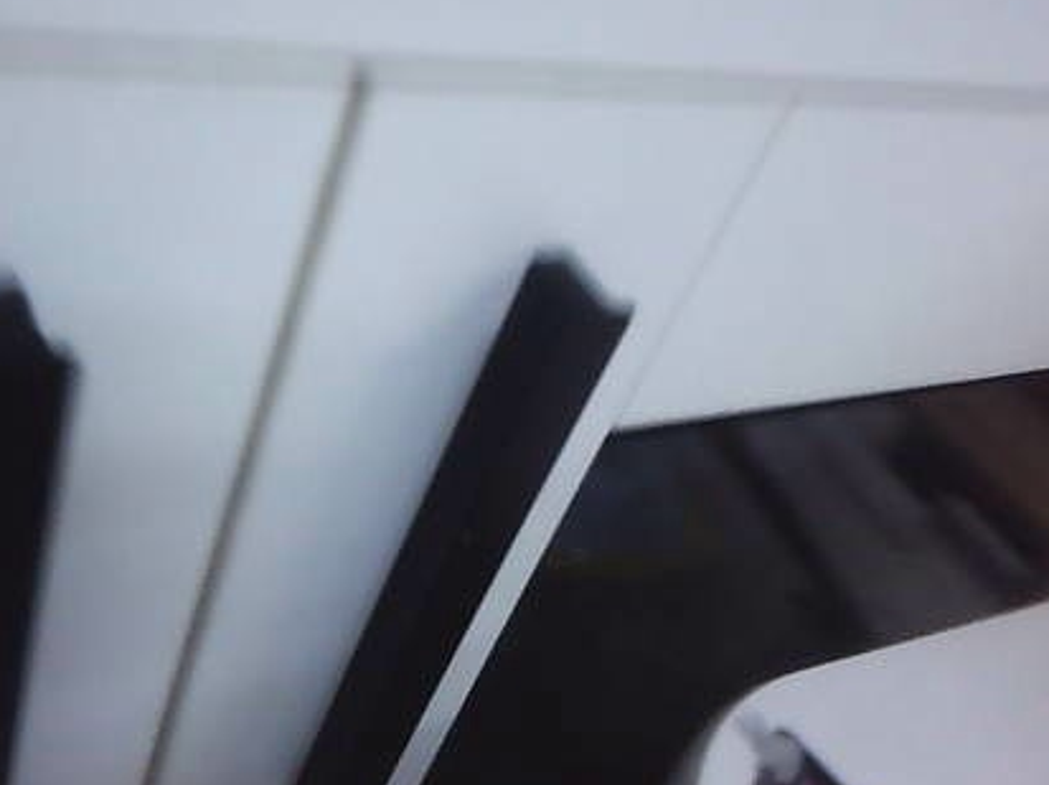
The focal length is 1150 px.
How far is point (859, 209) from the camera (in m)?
0.204
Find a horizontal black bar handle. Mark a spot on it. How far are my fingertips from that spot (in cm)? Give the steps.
Where the fingertips would meet: pixel (307, 750), depth ≈ 9.5 cm
Horizontal black bar handle: pixel (560, 334), depth ≈ 16.6 cm
Forward = object depth - fingertip depth = 16.6 - 9.5 = 7.1 cm
Right of the fingertips ≈ 2.9 cm
Down from the fingertips ≈ -3.1 cm
Straight-line distance = √(forward² + right² + down²) = √(7.1² + 2.9² + (-3.1)²) = 8.3 cm
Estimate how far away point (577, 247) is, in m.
0.177
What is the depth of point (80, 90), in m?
0.123
